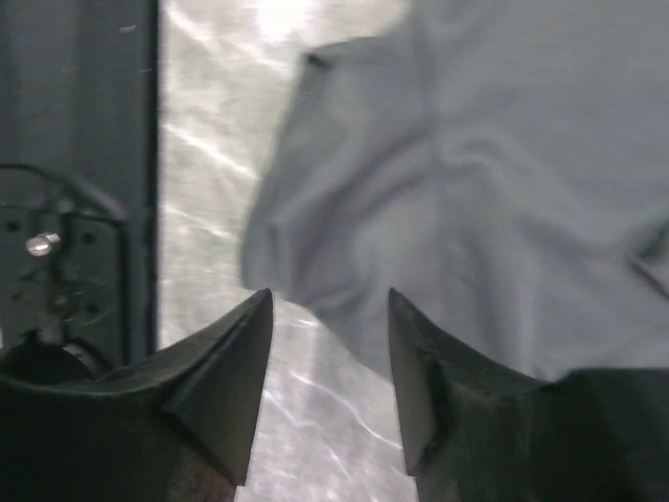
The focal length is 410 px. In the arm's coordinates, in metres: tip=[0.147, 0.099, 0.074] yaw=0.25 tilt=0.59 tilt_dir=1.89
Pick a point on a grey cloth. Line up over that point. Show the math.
Grey cloth: at (473, 159)
Where the gripper would land: (338, 254)
Offset right in the picture: about 0.064 m
Offset up in the picture: about 0.046 m
Picture right, in the arm's axes = (cos(yaw), sin(yaw)) = (cos(0.25), sin(0.25)) = (0.969, 0.247)
Picture up, in the arm's axes = (-sin(yaw), cos(yaw)) = (-0.247, 0.969)
Move = offset right * picture right + offset up * picture up = 0.064 * (0.969, 0.247) + 0.046 * (-0.247, 0.969) = (0.051, 0.060) m
Target = tip + move = (0.147, 0.099) + (0.051, 0.060) = (0.198, 0.159) m
Length of the move = sqrt(0.051^2 + 0.060^2) = 0.079 m
Lined up already (within 0.02 m)? 0.079 >= 0.02, so no
